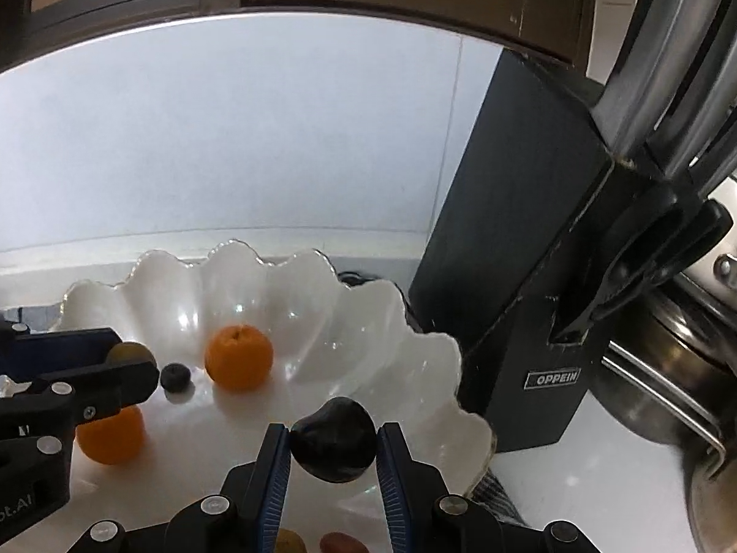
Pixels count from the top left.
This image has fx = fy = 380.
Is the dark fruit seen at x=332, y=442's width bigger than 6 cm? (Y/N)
N
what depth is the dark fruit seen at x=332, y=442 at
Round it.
approximately 0.11 m
